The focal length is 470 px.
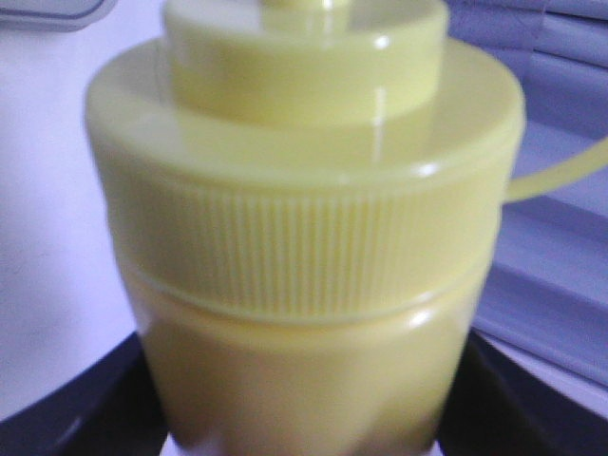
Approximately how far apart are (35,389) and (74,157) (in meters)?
0.131

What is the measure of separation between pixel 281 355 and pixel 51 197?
0.670ft

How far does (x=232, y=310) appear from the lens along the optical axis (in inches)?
2.37

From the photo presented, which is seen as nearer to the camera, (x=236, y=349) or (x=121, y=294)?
(x=236, y=349)

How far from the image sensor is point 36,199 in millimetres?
221

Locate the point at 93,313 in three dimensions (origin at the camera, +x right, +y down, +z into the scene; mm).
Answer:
(-121, 56, 276)

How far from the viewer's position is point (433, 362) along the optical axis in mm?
77

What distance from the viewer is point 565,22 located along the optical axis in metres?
0.764

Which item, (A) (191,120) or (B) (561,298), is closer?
(A) (191,120)

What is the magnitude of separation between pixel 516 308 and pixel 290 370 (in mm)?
965

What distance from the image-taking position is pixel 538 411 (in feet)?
0.226

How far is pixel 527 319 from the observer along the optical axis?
90.8cm

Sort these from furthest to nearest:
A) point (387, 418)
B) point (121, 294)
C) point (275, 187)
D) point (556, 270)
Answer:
point (556, 270) > point (121, 294) > point (387, 418) > point (275, 187)

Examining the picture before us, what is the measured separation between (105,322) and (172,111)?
25.9cm

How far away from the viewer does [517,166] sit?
2.837ft

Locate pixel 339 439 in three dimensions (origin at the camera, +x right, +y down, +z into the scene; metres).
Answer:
(0.006, 0.034, 0.073)

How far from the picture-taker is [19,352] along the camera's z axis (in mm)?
241

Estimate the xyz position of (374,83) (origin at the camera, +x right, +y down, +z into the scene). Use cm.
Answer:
(1.0, -1.9, 6.7)

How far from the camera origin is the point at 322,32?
0.062 m

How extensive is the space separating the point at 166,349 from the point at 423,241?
1.63 inches

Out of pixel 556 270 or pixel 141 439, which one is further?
pixel 556 270

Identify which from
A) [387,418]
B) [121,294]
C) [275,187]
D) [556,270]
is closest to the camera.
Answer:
[275,187]

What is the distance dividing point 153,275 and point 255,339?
0.053ft
